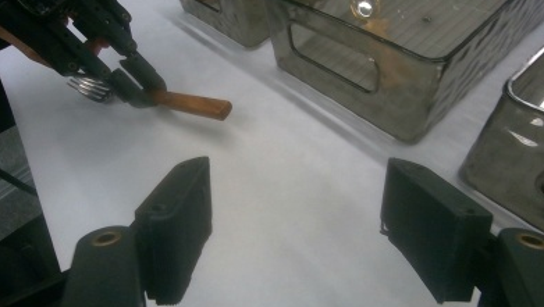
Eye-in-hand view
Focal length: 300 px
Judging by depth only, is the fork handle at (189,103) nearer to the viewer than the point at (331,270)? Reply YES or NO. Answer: NO.
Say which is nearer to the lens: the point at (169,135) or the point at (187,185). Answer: The point at (187,185).
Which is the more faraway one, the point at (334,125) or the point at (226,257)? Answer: The point at (334,125).
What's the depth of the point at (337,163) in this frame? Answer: Around 8.6 inches.
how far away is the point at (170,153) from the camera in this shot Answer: Around 10.1 inches.
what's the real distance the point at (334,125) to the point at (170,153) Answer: Around 5.4 inches.
